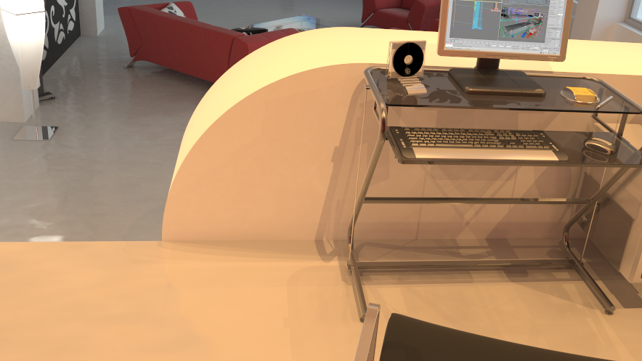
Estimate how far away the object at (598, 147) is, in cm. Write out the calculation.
Edges: (584, 140), (616, 150)
Real span ≈ 10.4 cm
Span in the image = √((616 − 584)² + (150 − 140)²) = 34 px
Focal length ≈ 640 px
Distance = focal length × real span ÷ span in the image = 640 × 10.4 ÷ 34 = 195.8 cm
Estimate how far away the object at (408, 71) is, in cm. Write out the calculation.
Edges: (409, 40), (409, 95)
Real span ≈ 17.7 cm
Span in the image = 95 − 40 = 55 px
Distance = focal length × real span ÷ span in the image = 640 × 17.7 ÷ 55 = 206.0 cm
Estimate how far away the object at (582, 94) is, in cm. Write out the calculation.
Edges: (560, 95), (597, 96)
Real span ≈ 12.5 cm
Span in the image = √((597 − 560)² + (96 − 95)²) = 37 px
Distance = focal length × real span ÷ span in the image = 640 × 12.5 ÷ 37 = 216.2 cm
